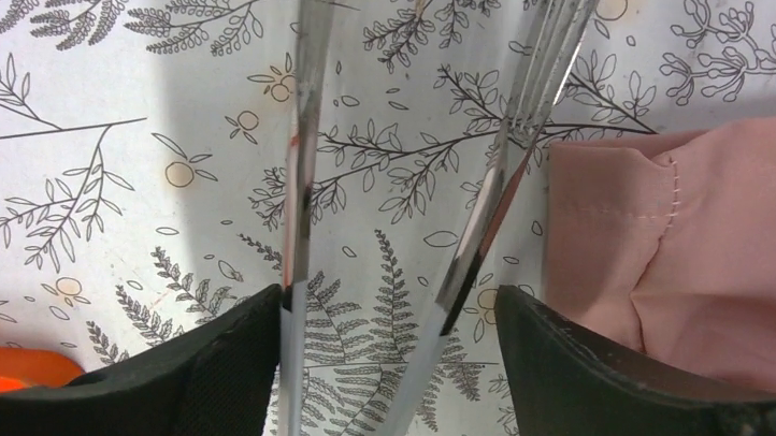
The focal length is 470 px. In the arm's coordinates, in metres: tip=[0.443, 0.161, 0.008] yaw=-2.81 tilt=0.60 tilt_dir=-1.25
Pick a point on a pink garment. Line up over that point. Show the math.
Pink garment: pixel (708, 266)
Where the gripper would land: (392, 291)
Offset right in the picture ≈ 0.095 m
Offset up in the picture ≈ 0.012 m
Picture right, in the arm's axes = (cos(yaw), sin(yaw)) = (cos(-2.81), sin(-2.81)) = (-0.946, -0.326)
Picture up, in the arm's axes = (-sin(yaw), cos(yaw)) = (0.326, -0.946)
Move = offset right × picture right + offset up × picture up = 0.095 × (-0.946, -0.326) + 0.012 × (0.326, -0.946) = (-0.086, -0.042) m
New position = tip + move = (0.443, 0.161) + (-0.086, -0.042) = (0.357, 0.119) m
Length of the move = √((-0.086)² + (-0.042)²) = 0.096 m
Lined up before the move (within 0.02 m)? 0.096 ≥ 0.02, so no
